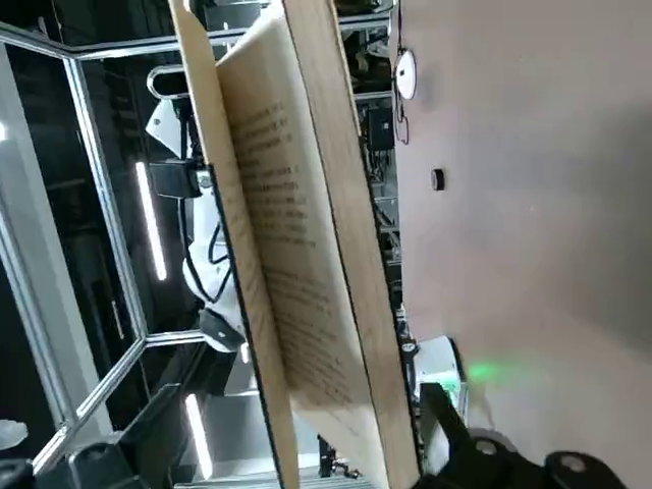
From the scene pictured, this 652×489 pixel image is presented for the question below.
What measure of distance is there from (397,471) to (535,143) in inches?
21.48

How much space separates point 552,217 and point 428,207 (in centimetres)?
63.0

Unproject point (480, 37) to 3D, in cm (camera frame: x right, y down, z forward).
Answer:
(27.4, -37.5, 70.2)

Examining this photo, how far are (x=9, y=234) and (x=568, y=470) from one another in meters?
1.288

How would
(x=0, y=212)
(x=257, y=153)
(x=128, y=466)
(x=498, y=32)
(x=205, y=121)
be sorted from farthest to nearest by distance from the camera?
1. (x=0, y=212)
2. (x=498, y=32)
3. (x=257, y=153)
4. (x=205, y=121)
5. (x=128, y=466)

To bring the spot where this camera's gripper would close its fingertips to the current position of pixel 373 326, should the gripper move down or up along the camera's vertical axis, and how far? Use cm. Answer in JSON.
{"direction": "up", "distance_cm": 2.6}

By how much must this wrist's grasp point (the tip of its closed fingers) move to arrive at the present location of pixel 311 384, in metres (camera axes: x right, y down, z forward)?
(0.001, 0.012, 0.035)

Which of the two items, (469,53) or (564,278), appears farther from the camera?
(469,53)

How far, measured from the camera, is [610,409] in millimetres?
457

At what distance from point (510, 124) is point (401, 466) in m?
0.612

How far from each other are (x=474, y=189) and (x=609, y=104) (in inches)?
15.28

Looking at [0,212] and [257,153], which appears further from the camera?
[0,212]

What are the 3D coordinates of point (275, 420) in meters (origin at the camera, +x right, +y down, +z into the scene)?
(-0.022, 0.075, 0.170)

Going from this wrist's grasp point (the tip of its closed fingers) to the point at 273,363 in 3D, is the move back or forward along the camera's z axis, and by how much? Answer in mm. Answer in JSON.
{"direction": "forward", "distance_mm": 29}

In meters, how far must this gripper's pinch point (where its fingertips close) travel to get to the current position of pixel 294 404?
0.067

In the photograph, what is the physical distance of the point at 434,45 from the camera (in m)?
0.960

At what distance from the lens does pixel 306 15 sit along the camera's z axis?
0.407 ft

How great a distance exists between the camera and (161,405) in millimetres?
122

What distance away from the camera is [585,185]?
46.3 centimetres

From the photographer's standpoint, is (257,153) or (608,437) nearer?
(257,153)

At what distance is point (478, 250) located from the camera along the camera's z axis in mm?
811

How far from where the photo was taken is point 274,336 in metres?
0.199

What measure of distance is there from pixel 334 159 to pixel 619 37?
1.417 feet

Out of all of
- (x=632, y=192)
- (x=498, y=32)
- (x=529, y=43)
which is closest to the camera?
(x=632, y=192)

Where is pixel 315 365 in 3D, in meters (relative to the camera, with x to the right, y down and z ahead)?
(-0.006, 0.055, 0.182)

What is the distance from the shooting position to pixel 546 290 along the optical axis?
568 mm

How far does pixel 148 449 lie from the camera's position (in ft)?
0.357
